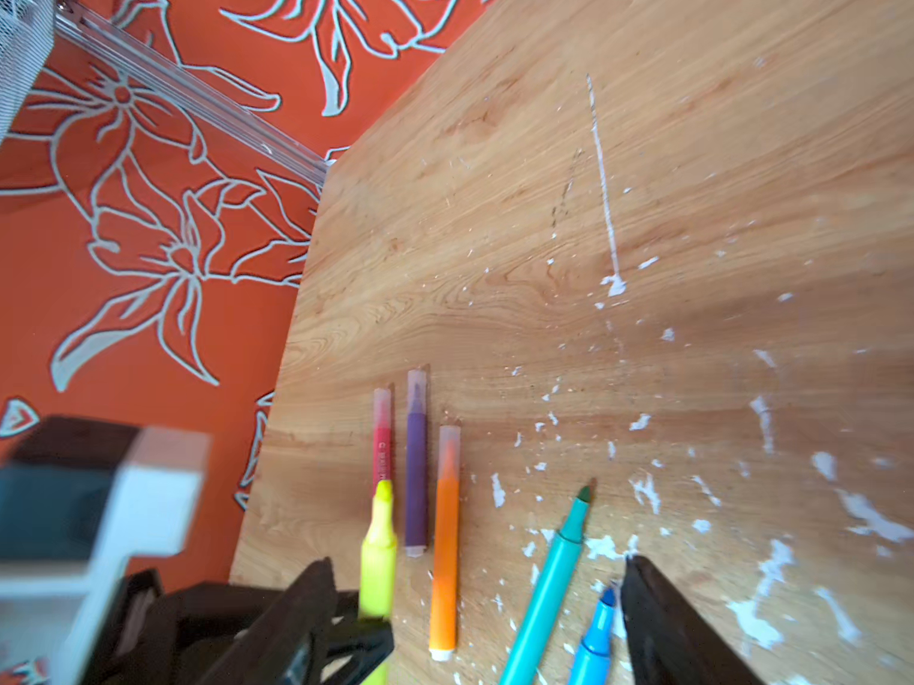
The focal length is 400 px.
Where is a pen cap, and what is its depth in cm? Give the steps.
Pixel: (418, 380)
Edges: (416, 413), (417, 369)
Apparent size = √((417 − 416)² + (413 − 369)²) = 44 px
Real size ≈ 3.6 cm
Distance = focal length × real size ÷ apparent size = 400 × 3.6 ÷ 44 = 32.7 cm
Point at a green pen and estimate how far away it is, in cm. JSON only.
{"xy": [554, 580], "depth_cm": 20.7}
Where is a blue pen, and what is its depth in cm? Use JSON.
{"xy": [590, 665], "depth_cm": 18.3}
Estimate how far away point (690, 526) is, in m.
0.179
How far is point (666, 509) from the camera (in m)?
0.188
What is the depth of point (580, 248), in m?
0.266
